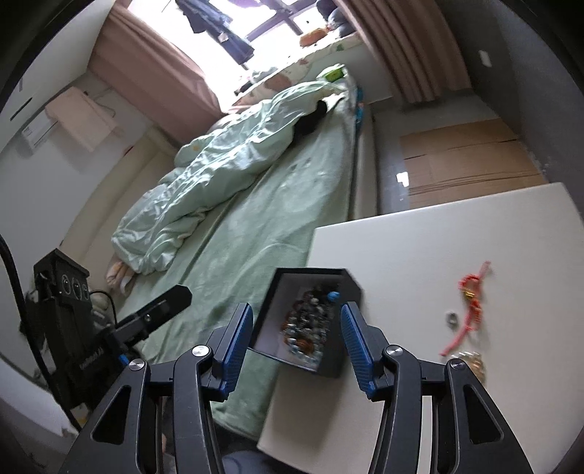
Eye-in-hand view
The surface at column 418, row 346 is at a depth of 0.190 m.
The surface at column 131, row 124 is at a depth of 1.642 m.
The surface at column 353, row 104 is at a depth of 0.829 m.
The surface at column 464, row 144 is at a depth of 0.763 m.
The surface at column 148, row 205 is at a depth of 1.094 m.
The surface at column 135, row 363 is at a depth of 0.061 m.
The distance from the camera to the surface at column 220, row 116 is 1.521 m.
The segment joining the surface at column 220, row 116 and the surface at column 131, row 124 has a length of 1.184 m.
